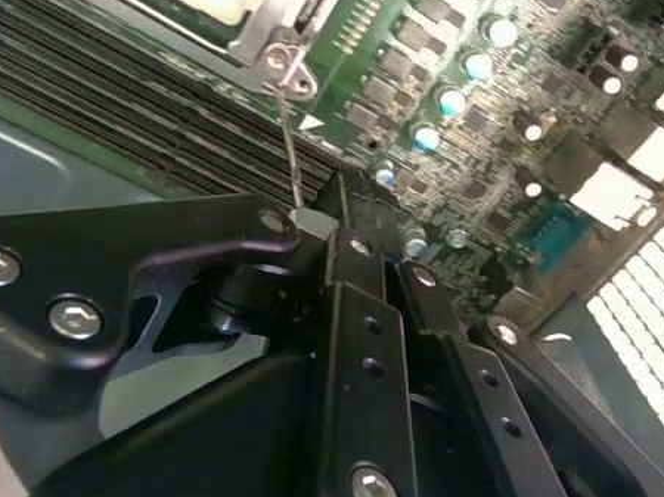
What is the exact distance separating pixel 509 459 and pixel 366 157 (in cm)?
14.9

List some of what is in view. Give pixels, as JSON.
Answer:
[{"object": "thin wire lever", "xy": [289, 143]}]

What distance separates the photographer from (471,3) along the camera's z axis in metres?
0.185

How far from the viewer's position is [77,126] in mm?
201

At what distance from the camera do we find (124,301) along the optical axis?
7.5 centimetres

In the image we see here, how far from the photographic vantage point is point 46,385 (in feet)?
0.211

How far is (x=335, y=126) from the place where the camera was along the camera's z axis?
20.6 centimetres

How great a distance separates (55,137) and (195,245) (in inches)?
5.52

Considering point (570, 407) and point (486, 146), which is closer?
point (570, 407)

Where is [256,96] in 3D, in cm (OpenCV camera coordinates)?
(-2.6, -5.2, 19.9)

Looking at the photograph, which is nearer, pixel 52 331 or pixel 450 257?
pixel 52 331

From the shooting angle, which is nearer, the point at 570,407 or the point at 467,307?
the point at 570,407

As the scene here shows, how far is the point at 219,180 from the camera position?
21.4 cm

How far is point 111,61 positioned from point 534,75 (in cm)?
14.2

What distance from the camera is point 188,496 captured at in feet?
0.198

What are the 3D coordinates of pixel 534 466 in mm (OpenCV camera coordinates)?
(27, 29, 78)

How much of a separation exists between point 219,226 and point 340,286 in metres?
0.023

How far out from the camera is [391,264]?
0.128 meters
